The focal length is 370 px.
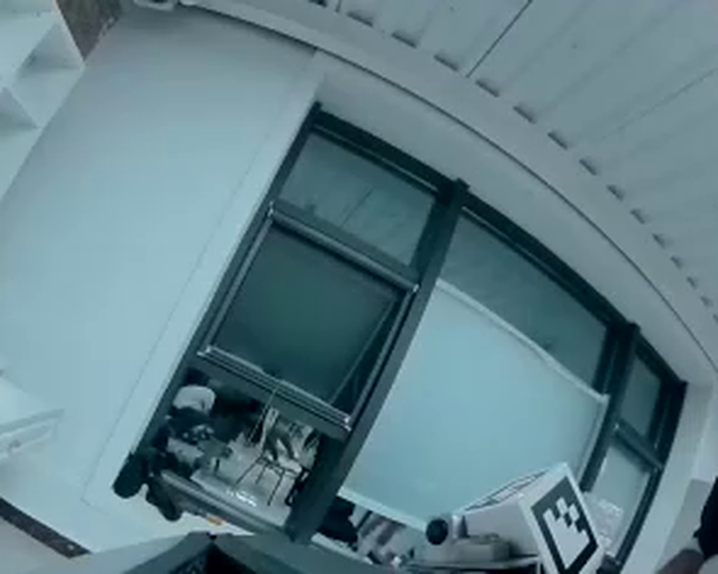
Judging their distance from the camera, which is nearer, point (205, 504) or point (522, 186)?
point (205, 504)

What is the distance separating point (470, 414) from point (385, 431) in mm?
562

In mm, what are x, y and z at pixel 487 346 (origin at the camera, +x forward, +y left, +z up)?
(2286, -771, -331)

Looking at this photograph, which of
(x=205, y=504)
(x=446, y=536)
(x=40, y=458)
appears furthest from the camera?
(x=205, y=504)

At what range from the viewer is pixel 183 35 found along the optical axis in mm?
1646

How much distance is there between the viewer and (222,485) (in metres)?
1.663

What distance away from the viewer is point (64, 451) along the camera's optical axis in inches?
41.16

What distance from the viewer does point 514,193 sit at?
7.519 feet

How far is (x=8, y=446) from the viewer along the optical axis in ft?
1.839

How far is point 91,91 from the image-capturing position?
1402mm

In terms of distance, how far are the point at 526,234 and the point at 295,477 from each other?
2.093 m

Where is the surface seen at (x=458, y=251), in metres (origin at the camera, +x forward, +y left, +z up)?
(2.354, -0.595, 0.213)

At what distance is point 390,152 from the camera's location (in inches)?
90.31

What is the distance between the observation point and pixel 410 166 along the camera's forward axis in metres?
2.327

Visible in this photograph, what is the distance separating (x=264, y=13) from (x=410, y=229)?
1.429 meters

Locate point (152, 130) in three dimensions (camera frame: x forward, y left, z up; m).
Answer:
(1.468, 0.873, 0.762)

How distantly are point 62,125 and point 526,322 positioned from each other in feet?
9.352

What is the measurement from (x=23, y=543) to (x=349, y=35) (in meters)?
2.877

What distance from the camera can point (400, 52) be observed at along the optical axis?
1.931m

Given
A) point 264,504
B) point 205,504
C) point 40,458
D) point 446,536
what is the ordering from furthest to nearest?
point 264,504 → point 205,504 → point 40,458 → point 446,536

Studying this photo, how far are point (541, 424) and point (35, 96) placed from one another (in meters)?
3.218

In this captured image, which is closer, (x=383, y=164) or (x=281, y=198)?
(x=281, y=198)

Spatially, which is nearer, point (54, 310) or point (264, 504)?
point (54, 310)
